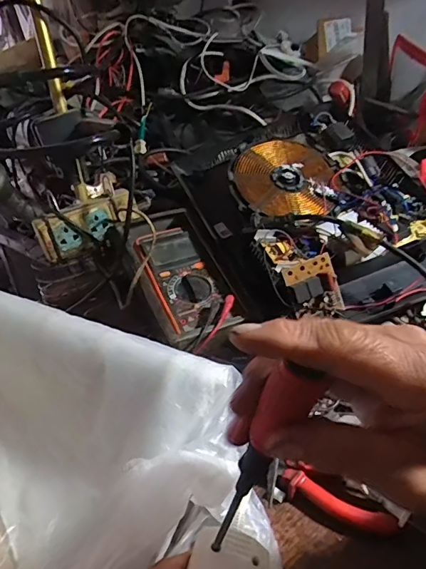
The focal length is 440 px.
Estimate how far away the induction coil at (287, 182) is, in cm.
58.6
